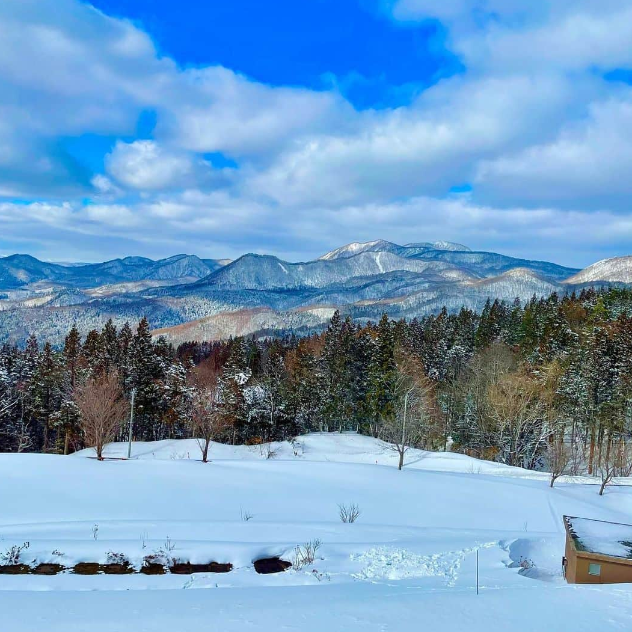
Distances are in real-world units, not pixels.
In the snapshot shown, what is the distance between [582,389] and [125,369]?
41222 millimetres

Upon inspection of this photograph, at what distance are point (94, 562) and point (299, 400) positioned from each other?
130 feet

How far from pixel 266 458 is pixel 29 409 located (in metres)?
26.8

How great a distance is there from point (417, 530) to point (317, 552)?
463 cm

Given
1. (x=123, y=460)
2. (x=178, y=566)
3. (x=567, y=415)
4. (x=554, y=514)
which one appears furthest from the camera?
(x=567, y=415)

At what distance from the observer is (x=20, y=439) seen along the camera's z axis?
148ft

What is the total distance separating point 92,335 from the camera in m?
53.5

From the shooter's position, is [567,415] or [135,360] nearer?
[567,415]

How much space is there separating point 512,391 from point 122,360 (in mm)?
36848

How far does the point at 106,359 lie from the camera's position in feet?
158

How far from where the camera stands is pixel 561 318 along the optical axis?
52.3 m

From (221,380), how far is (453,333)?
112 ft

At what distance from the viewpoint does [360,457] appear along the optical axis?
39.7 m

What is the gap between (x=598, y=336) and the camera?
38.7m

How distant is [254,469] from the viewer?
93.1 ft

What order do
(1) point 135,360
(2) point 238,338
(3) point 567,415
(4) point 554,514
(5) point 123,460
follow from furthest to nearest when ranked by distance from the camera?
(2) point 238,338
(1) point 135,360
(3) point 567,415
(5) point 123,460
(4) point 554,514

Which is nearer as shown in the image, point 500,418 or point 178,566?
point 178,566

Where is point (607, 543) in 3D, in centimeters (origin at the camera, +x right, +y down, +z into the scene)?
(676, 529, 1081)

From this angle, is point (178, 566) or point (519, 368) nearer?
point (178, 566)

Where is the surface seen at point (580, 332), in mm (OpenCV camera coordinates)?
(26210, 1689, 46247)

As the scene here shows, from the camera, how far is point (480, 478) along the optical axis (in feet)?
89.9

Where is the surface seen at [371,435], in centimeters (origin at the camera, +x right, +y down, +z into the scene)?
(563, 1207, 4704)

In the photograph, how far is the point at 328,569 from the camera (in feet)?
33.6
